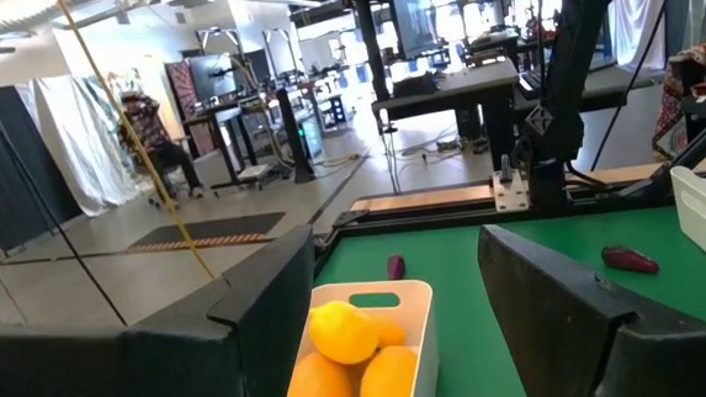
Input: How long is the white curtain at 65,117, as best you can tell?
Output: about 155.6 centimeters
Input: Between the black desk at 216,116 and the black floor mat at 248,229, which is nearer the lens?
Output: the black floor mat
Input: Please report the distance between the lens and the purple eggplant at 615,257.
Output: about 47.1 centimeters
